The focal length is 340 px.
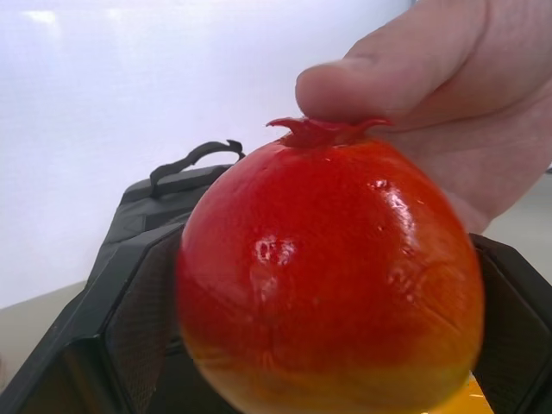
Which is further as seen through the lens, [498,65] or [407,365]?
[498,65]

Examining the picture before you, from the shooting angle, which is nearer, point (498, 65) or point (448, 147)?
point (498, 65)

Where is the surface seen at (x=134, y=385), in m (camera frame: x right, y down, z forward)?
(-0.028, 0.035, 0.066)

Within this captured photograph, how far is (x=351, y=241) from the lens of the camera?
0.216 ft

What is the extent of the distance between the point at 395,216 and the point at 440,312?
0.020 metres

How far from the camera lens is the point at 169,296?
8.0 cm

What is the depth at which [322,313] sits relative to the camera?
0.062 meters

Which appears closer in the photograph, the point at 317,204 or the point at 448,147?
the point at 317,204

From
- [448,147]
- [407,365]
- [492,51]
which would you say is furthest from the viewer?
[448,147]

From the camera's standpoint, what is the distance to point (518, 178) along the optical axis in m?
0.119

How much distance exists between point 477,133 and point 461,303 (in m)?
0.084

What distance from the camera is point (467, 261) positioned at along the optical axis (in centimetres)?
6.7

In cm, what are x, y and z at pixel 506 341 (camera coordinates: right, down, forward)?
(4.6, 2.7, 6.7)

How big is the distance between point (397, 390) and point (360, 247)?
0.091 feet

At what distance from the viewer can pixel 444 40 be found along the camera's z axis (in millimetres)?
89

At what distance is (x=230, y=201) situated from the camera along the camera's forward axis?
0.074 meters

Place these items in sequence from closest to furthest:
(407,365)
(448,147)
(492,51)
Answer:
(407,365) < (492,51) < (448,147)

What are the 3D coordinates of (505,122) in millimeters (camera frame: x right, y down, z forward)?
(81, -30, 118)

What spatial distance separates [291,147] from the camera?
0.253 ft

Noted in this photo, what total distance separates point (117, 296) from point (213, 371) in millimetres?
26

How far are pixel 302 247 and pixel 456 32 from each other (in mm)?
74

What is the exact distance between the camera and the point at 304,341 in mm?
63
